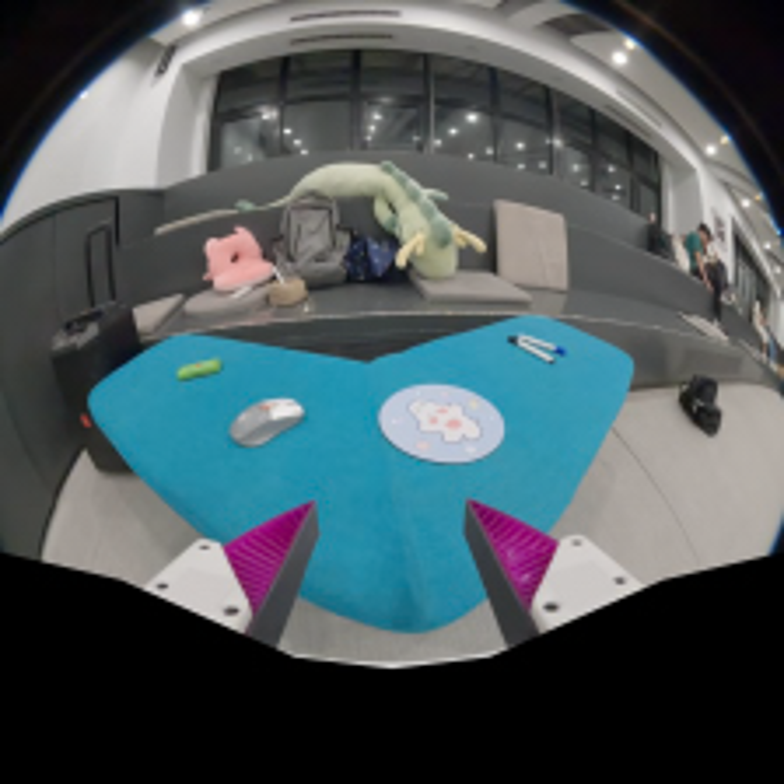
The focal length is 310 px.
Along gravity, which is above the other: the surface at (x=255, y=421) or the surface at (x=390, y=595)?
The surface at (x=255, y=421)
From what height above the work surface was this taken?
Approx. 301 millimeters
